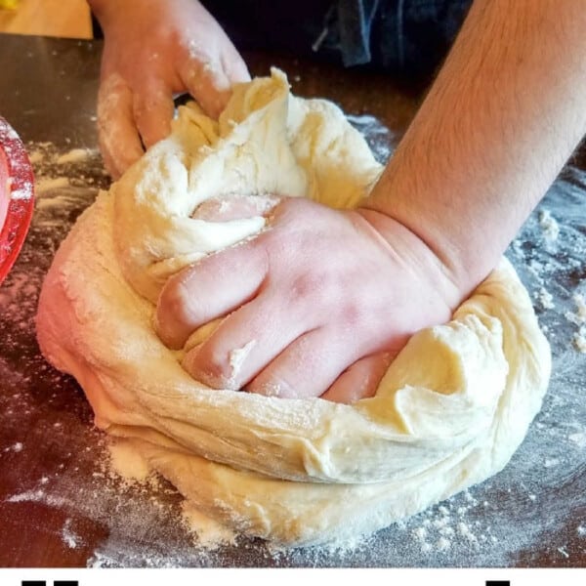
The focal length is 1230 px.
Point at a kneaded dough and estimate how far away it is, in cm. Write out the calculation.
Pixel: (260, 434)
Edges: (92, 207), (479, 481)
Span in the image = √((479 − 92)² + (481 − 207)²) = 474 px
Actual span ≈ 25.0 cm
Distance = focal length × actual span ÷ span in the image = 1230 × 25.0 ÷ 474 = 64.9 cm
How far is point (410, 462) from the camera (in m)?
0.627
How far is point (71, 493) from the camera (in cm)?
64.7
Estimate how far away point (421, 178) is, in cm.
67.8
